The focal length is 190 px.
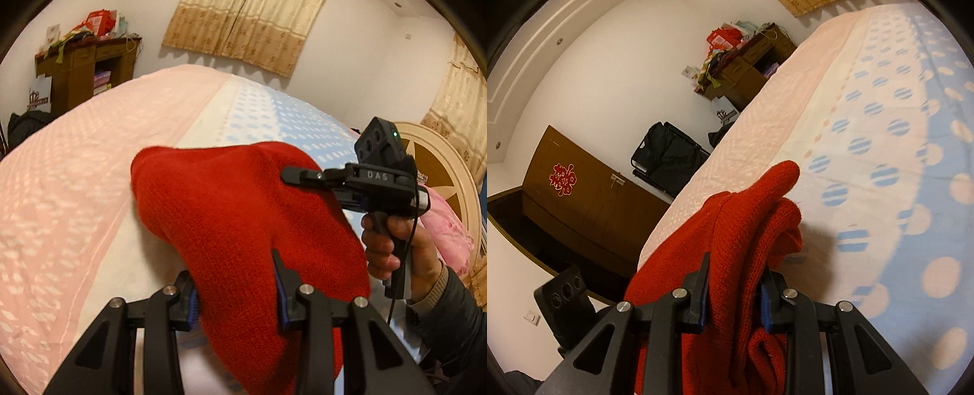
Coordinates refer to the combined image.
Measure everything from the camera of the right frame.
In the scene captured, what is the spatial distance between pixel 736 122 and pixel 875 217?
48.7 cm

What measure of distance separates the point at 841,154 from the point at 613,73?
2.135 m

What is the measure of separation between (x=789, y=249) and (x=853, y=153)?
12.8 cm

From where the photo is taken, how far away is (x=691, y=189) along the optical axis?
481 mm

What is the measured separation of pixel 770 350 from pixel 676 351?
2.33 inches

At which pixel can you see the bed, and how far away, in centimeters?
(867, 136), 14.8 centimeters

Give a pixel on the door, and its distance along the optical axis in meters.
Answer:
[587, 194], 1.400 meters

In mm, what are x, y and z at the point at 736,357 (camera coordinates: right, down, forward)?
(3, 78, 74)

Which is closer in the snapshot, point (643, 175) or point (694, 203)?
point (694, 203)

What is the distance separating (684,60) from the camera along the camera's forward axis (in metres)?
1.467

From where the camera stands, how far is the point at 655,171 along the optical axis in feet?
5.105

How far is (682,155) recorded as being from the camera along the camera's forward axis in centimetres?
156.4

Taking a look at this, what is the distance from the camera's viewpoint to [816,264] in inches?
5.34

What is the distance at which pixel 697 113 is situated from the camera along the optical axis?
1.707 meters

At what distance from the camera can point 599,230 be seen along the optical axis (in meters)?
1.525

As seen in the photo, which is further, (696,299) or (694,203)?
(694,203)

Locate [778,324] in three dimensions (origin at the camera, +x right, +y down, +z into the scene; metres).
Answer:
(0.019, 0.046, 0.062)

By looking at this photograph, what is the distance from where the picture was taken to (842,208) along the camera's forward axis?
14.1 centimetres

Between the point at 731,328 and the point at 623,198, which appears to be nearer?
the point at 731,328

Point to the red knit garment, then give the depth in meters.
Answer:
(731, 242), 0.088 meters
